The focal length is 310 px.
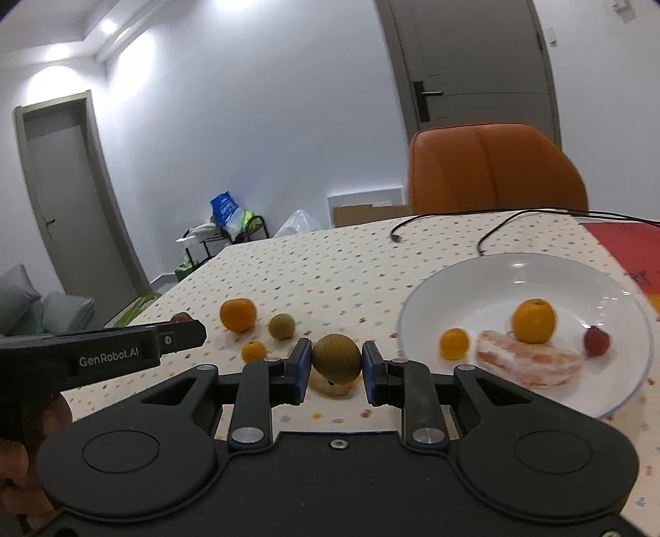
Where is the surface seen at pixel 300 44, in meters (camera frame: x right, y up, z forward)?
(-0.226, 1.321, 1.418)

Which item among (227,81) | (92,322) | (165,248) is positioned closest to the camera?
(92,322)

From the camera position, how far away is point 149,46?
1567 millimetres

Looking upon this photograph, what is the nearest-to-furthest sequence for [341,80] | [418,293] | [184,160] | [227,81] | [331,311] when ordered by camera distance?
[418,293]
[331,311]
[341,80]
[227,81]
[184,160]

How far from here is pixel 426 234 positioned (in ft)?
1.551

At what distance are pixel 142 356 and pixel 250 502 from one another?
12.0cm

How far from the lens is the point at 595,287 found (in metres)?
0.207

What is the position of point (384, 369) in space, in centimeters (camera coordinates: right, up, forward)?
(1.5, -3.3, 10.1)

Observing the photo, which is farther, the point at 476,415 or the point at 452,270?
the point at 452,270

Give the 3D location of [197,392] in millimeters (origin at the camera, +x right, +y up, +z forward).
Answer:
(-38, -32, 72)

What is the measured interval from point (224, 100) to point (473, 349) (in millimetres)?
2073

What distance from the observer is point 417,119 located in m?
1.478

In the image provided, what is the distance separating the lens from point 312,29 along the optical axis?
135.7 centimetres

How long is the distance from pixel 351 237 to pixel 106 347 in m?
0.451

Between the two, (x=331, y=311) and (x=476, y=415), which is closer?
(x=476, y=415)

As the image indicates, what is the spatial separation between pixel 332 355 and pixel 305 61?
1839 mm

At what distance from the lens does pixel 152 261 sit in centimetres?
254.8

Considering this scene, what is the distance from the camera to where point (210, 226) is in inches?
78.00

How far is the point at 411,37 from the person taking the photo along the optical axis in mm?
1253

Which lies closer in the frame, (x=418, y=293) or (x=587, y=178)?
(x=418, y=293)

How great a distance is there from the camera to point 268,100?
163.3 cm

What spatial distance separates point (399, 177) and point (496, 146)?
1.076m

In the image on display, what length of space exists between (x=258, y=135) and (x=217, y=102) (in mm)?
403
